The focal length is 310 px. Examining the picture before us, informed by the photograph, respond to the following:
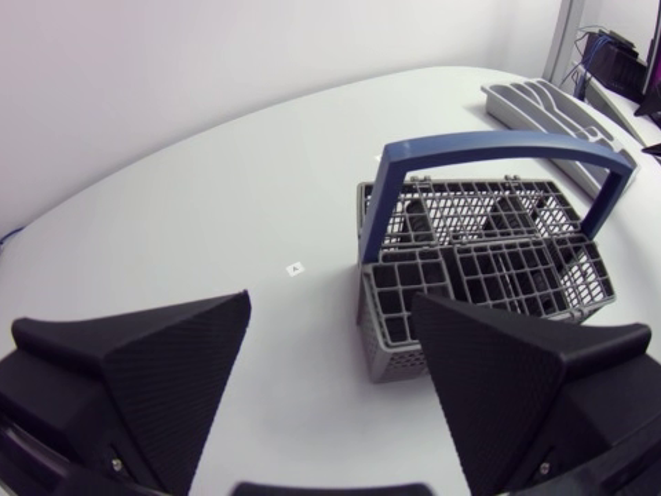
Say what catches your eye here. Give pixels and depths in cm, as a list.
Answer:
- basket [482, 262]: 21.6 cm

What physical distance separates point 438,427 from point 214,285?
285 millimetres

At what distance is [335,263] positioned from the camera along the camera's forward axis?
0.361 metres

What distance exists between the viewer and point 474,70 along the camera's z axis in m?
0.718

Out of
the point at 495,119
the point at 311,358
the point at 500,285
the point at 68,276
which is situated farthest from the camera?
the point at 495,119

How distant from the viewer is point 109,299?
1.087ft

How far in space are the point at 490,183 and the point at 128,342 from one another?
0.974 ft

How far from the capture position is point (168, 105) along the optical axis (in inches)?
18.79

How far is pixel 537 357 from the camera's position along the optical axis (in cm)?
5.0

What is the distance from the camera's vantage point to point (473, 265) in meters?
0.215

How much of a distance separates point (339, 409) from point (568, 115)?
2.694 ft

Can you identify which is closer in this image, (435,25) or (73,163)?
(73,163)

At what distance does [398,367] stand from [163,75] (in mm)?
561

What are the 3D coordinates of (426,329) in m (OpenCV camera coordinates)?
(0.034, 0.030, 0.106)

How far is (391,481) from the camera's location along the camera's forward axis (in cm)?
21.9

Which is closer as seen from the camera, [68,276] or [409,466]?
[409,466]

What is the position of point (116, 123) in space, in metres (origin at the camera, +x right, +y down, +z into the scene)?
(-0.391, -0.218, 0.436)

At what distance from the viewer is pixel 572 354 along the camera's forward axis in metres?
0.043
